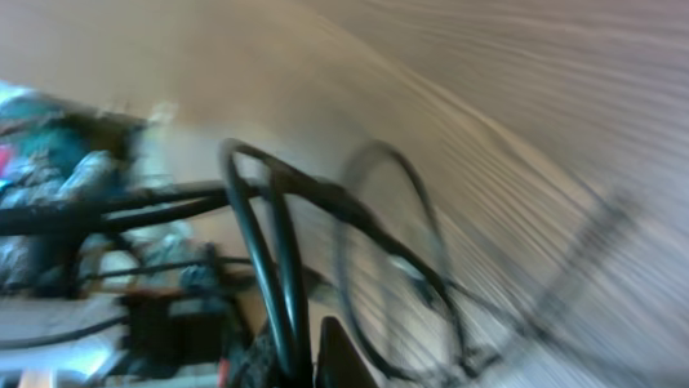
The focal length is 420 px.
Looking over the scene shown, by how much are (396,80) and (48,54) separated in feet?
2.248

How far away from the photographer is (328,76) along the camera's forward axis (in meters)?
0.480

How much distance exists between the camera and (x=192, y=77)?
770 millimetres

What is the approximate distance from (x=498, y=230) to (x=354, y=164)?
16.6cm

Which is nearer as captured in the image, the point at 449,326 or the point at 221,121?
the point at 449,326

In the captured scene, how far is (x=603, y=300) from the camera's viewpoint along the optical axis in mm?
265

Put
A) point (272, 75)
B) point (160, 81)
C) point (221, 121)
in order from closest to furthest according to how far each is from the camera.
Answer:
point (272, 75)
point (221, 121)
point (160, 81)

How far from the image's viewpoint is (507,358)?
300 mm

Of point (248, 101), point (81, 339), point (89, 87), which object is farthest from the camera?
point (89, 87)

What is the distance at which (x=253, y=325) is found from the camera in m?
0.521

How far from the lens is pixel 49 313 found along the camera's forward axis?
0.365 m

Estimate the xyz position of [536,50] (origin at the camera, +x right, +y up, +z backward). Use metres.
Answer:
(0.139, 0.105, -0.312)

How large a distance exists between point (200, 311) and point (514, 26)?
0.443 meters

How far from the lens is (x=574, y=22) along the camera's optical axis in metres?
0.295

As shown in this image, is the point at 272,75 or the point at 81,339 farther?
the point at 272,75

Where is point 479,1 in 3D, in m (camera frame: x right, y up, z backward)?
(0.111, 0.159, -0.350)

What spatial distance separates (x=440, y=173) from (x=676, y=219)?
0.513ft

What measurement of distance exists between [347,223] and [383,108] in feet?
0.393

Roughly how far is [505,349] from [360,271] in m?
0.147

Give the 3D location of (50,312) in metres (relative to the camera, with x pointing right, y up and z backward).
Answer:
(-0.269, -0.109, -0.366)

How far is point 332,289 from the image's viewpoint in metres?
0.432

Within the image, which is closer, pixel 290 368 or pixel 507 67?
pixel 290 368

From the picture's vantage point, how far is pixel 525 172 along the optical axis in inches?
12.07
